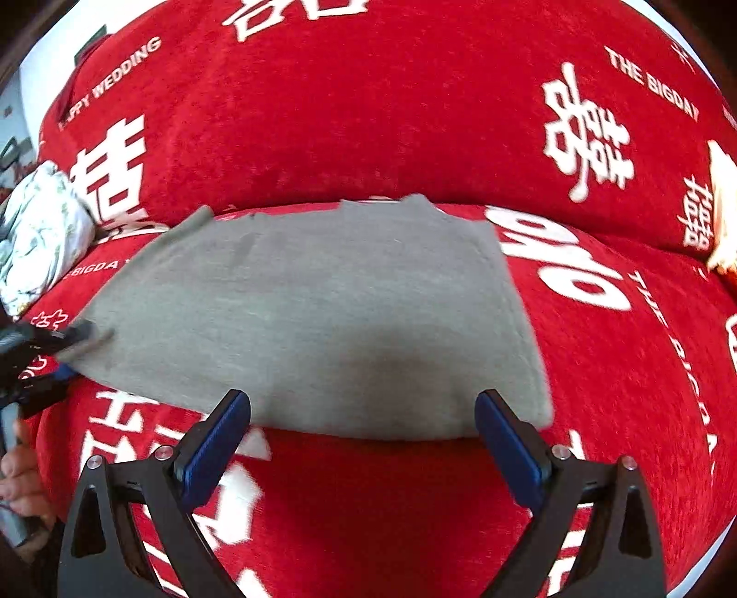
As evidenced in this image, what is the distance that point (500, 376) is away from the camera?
14.8 centimetres

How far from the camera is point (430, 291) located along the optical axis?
0.21m

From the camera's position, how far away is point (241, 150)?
322 mm

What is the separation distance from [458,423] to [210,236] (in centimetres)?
35.3

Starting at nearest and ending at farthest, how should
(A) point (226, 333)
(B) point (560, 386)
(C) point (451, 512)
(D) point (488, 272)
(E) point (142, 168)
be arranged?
(C) point (451, 512), (B) point (560, 386), (A) point (226, 333), (D) point (488, 272), (E) point (142, 168)

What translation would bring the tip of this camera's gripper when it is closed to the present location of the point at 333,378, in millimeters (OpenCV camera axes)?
(-18, 2, 34)

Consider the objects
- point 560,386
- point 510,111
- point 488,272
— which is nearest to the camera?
point 560,386

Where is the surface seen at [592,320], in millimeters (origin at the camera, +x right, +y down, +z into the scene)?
(201, 5, 185)

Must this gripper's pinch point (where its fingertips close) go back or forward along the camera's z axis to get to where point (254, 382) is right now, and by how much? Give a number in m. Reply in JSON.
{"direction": "forward", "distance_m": 0.035}

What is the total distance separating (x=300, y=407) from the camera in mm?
151

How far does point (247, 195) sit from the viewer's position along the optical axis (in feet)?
1.26

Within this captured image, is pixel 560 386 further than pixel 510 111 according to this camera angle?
No

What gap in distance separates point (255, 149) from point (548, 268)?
390mm

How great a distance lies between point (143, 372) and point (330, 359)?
0.504ft

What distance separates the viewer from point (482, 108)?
251 mm

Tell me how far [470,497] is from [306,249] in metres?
0.25

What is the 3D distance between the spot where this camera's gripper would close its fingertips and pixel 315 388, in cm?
4.1

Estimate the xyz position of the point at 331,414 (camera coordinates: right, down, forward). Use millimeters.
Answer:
(-16, 55, 147)

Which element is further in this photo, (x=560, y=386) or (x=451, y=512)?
(x=560, y=386)

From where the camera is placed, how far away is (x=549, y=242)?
286 millimetres

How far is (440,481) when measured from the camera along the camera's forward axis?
0.12 meters

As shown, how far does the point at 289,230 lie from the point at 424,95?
23.3 centimetres

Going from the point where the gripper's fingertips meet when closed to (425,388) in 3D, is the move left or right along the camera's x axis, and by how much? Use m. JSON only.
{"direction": "right", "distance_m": 0.035}

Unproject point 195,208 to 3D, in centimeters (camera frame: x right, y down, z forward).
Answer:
(-28.9, -18.5, 40.9)

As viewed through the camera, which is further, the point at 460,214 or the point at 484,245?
the point at 460,214

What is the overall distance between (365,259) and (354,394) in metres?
0.13

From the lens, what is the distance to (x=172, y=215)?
0.42 metres
